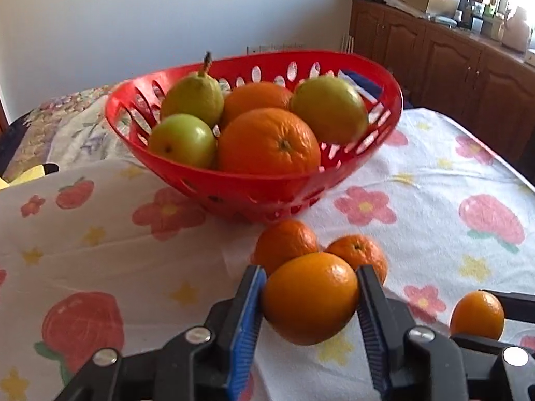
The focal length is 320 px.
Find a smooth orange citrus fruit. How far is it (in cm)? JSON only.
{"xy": [311, 297], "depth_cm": 10.3}
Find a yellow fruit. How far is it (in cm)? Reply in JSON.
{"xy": [325, 101], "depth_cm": 24.7}
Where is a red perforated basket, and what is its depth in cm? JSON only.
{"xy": [132, 108], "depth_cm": 24.4}
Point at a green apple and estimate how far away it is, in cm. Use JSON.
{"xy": [181, 138], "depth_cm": 20.1}
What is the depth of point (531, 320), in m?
0.160
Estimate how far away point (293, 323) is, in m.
0.103
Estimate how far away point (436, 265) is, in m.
0.246
